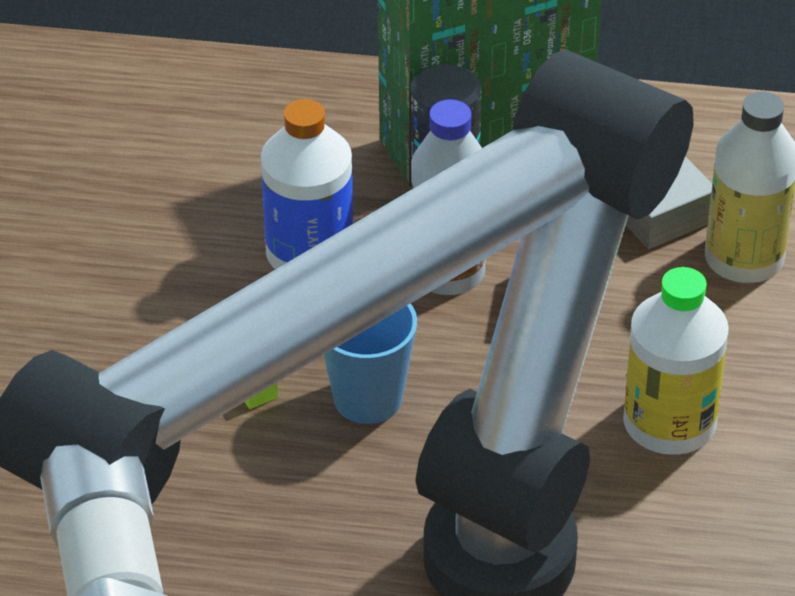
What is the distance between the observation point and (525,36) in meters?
2.033

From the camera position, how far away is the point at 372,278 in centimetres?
161.2

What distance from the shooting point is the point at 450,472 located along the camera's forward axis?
1.731m

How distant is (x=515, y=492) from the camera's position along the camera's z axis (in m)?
1.711

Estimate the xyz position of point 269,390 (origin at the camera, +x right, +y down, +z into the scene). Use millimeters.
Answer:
(-94, 68, 1925)

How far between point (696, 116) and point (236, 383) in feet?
2.219

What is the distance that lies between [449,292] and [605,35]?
1355 millimetres

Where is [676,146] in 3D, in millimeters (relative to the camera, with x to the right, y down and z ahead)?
(175, -95, 1658)

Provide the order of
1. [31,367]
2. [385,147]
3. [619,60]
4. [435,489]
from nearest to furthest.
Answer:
1. [31,367]
2. [435,489]
3. [385,147]
4. [619,60]

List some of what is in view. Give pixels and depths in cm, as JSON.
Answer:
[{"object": "cup", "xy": [373, 369], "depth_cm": 186.3}]

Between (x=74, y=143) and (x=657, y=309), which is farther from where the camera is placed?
(x=74, y=143)

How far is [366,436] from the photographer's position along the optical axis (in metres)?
1.909

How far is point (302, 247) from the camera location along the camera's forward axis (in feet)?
6.550

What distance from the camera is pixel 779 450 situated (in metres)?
1.898

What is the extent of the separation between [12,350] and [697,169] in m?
0.546

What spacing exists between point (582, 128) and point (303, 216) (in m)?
0.396

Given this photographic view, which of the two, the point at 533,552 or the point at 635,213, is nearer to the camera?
the point at 635,213

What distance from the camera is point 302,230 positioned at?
1984mm
